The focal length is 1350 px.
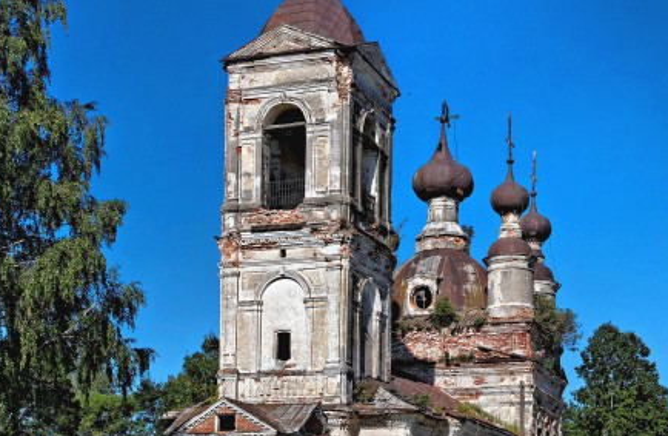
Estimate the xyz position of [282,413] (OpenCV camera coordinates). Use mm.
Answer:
(-1371, 5228, 36616)

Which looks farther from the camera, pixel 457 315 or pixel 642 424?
pixel 642 424

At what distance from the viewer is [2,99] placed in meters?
24.0

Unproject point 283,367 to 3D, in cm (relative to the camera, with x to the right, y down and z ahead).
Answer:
(-140, 420, 3842)

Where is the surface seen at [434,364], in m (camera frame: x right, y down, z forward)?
(3.79, 5.48, 50.97)

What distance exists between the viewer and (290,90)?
39647 mm

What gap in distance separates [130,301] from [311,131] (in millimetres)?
14895

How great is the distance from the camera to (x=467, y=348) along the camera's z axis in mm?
50829

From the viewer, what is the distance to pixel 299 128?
4116 centimetres

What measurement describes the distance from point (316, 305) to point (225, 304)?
2.77m

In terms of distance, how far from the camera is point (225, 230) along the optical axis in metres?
39.4

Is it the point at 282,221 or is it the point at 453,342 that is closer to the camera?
the point at 282,221

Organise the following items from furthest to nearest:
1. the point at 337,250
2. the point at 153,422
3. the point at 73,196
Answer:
the point at 153,422 > the point at 337,250 > the point at 73,196

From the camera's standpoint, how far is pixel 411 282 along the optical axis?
53.1 meters

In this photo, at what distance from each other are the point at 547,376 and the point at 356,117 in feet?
58.8

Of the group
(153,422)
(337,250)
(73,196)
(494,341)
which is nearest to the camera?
(73,196)

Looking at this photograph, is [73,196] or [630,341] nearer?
[73,196]

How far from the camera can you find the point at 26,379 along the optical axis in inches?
949

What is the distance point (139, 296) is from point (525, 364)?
27.5m

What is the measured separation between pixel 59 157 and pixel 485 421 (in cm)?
2348

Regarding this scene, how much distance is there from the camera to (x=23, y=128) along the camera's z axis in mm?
23481

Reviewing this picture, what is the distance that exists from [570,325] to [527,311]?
12.9 feet

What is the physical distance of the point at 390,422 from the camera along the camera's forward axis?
3821cm
